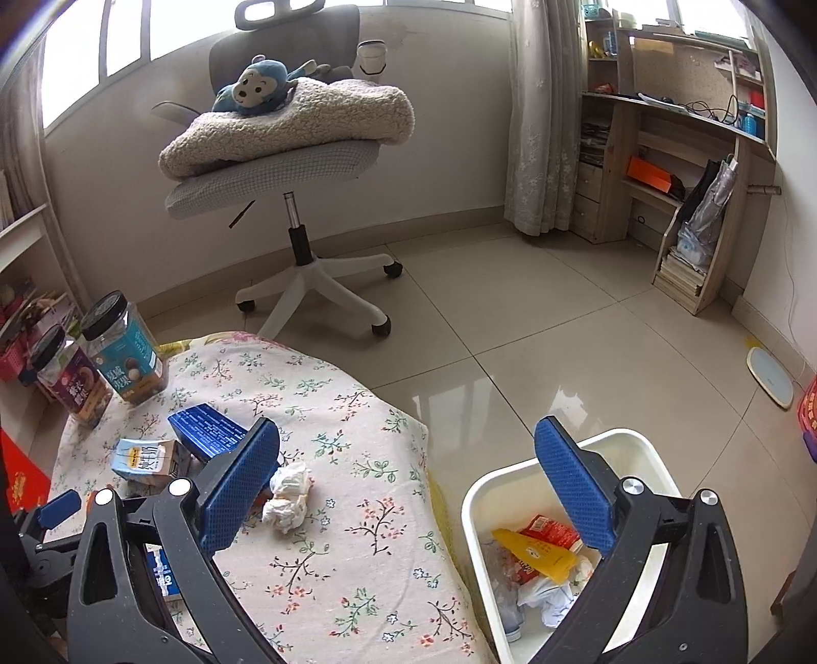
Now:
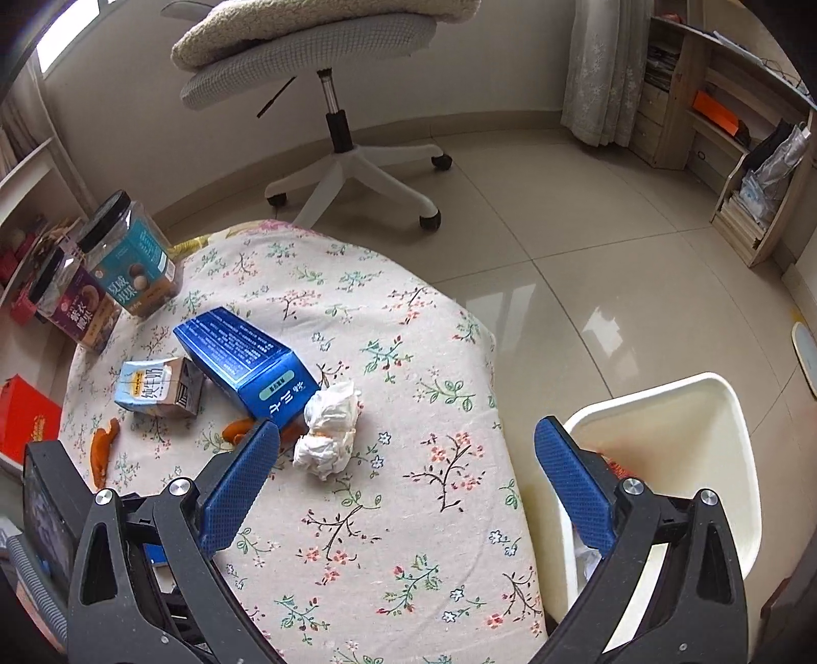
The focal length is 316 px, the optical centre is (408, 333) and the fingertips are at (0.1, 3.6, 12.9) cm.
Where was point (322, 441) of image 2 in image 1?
[282, 502]
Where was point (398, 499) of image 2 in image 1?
[341, 547]
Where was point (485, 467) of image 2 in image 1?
[406, 521]
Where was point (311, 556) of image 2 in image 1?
[277, 591]
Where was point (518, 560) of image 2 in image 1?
[440, 591]
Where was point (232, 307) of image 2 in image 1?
[212, 404]
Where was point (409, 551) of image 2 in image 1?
[352, 585]
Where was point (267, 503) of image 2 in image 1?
[243, 551]
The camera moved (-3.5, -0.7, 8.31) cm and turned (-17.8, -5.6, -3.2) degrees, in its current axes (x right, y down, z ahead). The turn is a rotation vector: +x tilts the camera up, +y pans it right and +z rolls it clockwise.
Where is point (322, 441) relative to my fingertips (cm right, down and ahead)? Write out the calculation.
In image 1: (282, 502)
Lens distortion: too large to triangulate
Estimated depth ≈ 18.8 cm
Right of the camera ≈ -5.5 cm
Down from the camera ≈ 6.9 cm
Offset = (right, down, depth) - fingertips = (-5.5, 6.9, 18.8) - (0.1, 3.6, 12.9) = (-5.6, 3.3, 5.9) cm
Would closing now pinch that exact spot? no
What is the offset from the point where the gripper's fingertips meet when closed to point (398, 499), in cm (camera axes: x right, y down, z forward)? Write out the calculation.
In image 1: (341, 547)
Lens distortion: too large to triangulate
Estimated depth ≈ 19.1 cm
Right of the camera ≈ -0.7 cm
Down from the camera ≈ 11.1 cm
Offset = (right, down, depth) - fingertips = (-0.7, 11.1, 19.1) - (0.1, 3.6, 12.9) = (-0.8, 7.5, 6.2) cm
Would closing now pinch that exact spot? no
